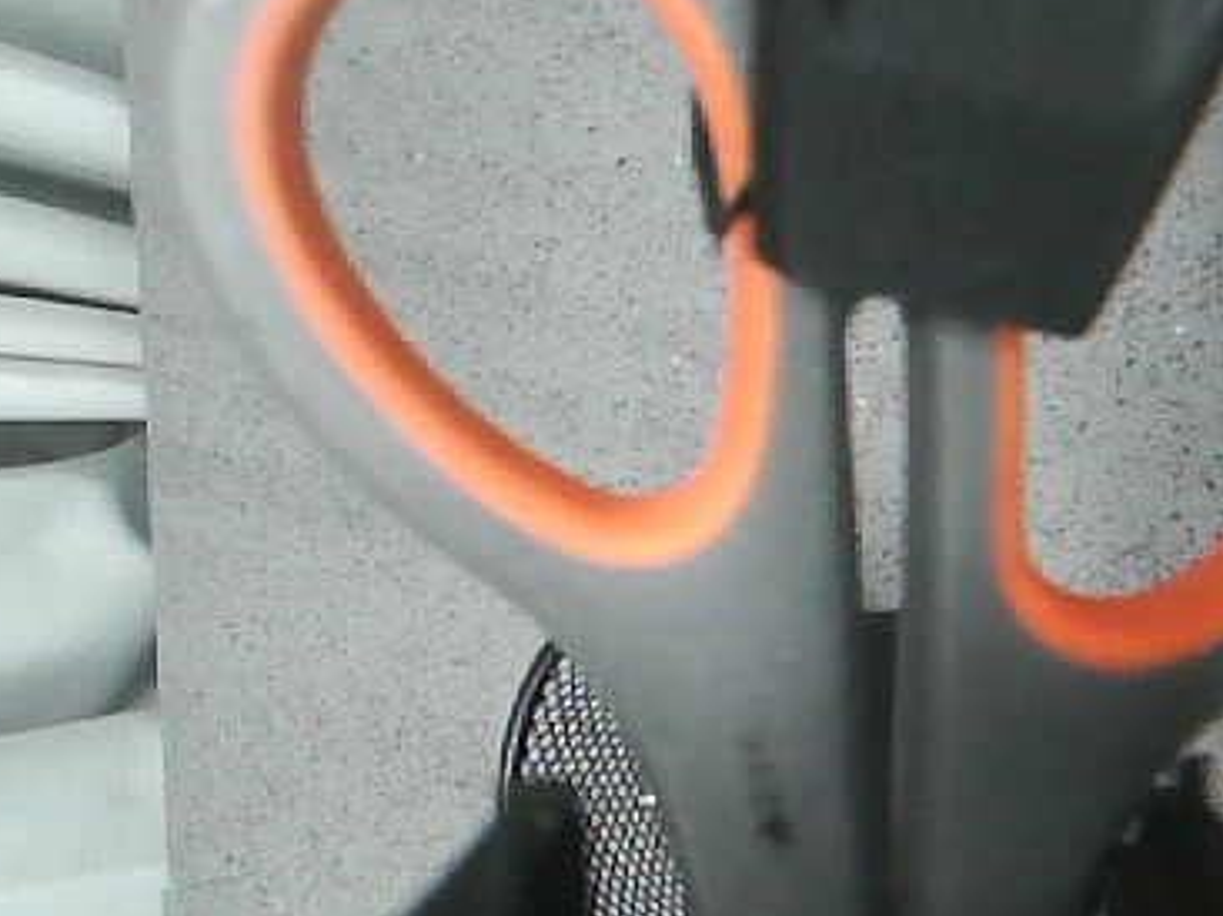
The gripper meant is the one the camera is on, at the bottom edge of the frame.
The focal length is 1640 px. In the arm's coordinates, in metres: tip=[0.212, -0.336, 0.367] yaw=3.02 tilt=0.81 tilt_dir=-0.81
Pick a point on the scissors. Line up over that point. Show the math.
Scissors: pixel (793, 707)
Where the gripper would land: (852, 903)
Error right in the picture ≈ 0.010 m (measured in the arm's xy plane; from this camera angle, the point appears left of the landing spot)
Error up in the picture ≈ 0.015 m
Picture right, in the arm's axes = (cos(yaw), sin(yaw)) = (cos(3.02), sin(3.02)) = (-0.993, 0.121)
Picture up, in the arm's axes = (-sin(yaw), cos(yaw)) = (-0.121, -0.993)
Move = error right × picture right + error up × picture up = 0.010 × (-0.993, 0.121) + 0.015 × (-0.121, -0.993) = (-0.012, -0.014) m
New position = tip + move = (0.212, -0.336) + (-0.012, -0.014) = (0.200, -0.350) m
Length of the move = √((-0.012)² + (-0.014)²) = 0.018 m
Already lined up (within 0.02 m)? 0.018 < 0.02, so yes
